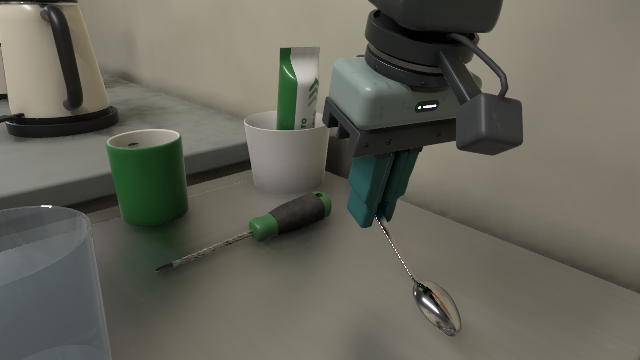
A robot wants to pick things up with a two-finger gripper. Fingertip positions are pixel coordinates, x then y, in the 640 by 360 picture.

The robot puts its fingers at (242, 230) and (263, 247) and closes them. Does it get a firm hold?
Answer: Yes

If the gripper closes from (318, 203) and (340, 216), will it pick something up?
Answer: No

